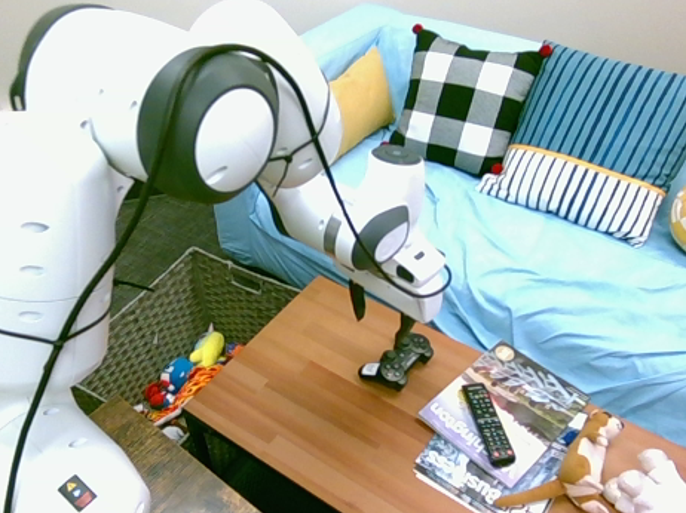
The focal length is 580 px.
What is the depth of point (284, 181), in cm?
57.3
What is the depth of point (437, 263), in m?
0.85
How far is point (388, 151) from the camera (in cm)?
76.6
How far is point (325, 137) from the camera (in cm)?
53.9
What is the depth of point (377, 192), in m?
0.74
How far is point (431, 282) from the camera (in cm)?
85.5
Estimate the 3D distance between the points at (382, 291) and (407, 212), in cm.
18.9
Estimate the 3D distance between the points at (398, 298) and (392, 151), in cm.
23.6
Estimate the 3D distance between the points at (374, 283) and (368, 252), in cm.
19.5
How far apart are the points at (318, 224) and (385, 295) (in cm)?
21.9
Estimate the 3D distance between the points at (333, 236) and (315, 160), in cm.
20.3
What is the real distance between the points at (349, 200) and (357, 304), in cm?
29.6
